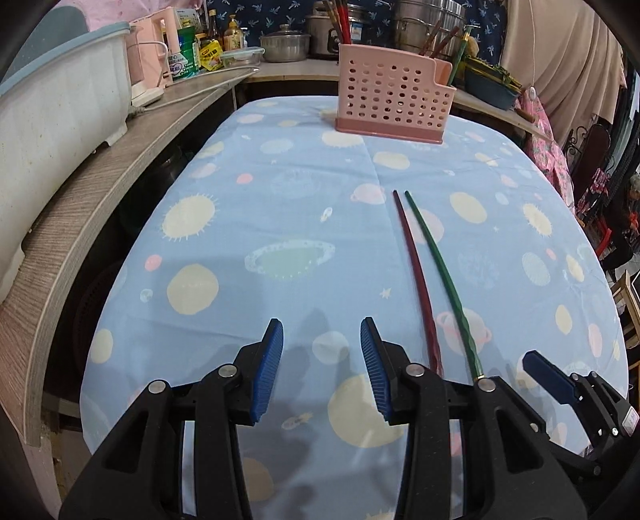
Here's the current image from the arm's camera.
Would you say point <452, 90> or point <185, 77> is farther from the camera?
point <185, 77>

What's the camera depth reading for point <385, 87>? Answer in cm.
28.1 cm

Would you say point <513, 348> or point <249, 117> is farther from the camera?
point <249, 117>

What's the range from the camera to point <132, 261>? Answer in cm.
19.4 cm

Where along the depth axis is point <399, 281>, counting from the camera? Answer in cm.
19.1 cm

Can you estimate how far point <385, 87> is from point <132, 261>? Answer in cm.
38.6 cm

